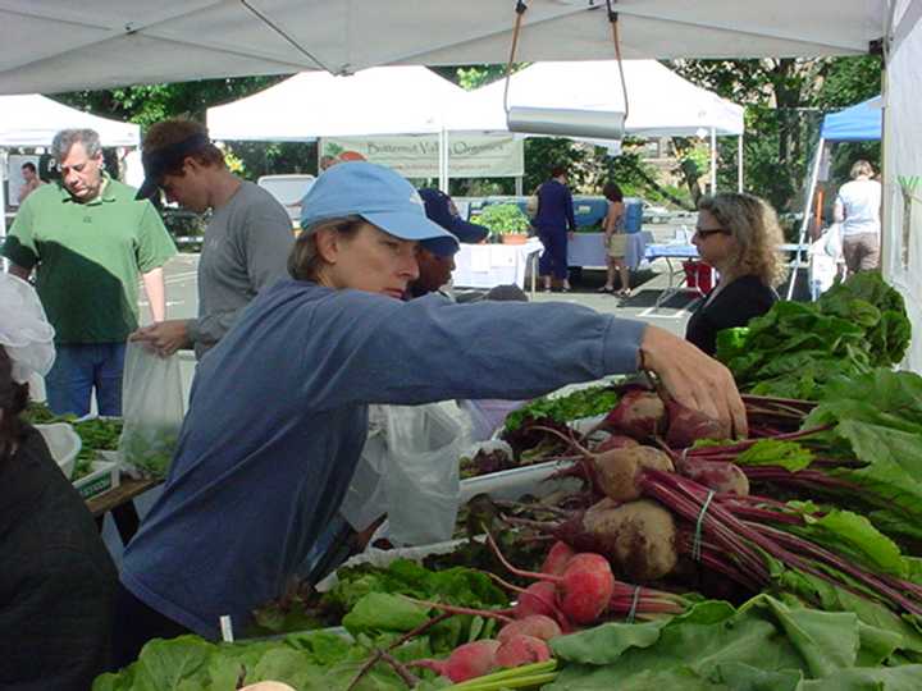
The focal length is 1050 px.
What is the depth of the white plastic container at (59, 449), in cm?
344.1
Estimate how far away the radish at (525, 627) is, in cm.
147.5
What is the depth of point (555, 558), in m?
1.699
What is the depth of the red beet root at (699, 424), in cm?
205.1
